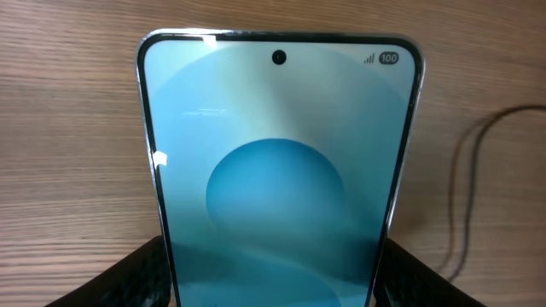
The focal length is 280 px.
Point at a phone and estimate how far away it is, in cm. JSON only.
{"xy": [277, 109], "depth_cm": 7.2}
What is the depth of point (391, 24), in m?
0.220
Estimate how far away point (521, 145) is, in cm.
28.6
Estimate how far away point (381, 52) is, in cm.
6.7
